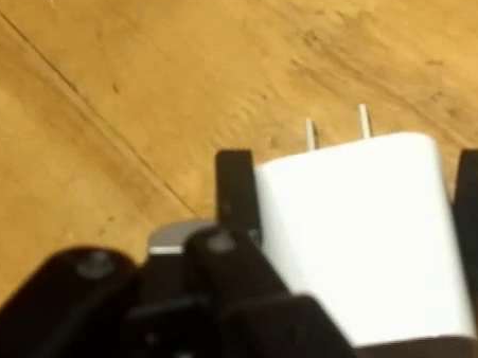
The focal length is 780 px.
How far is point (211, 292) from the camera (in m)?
0.11
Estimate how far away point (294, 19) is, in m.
0.24
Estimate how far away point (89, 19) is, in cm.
27.4
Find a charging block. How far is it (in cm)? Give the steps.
Location: (365, 238)
Endpoints: (339, 145), (381, 345)
Apparent span = sqrt((381 - 339)^2 + (345 - 145)^2) = 204 px
True span ≈ 4.3 cm
Depth = focal length * true span / apparent span = 780 * 4.3 / 204 = 16.4 cm
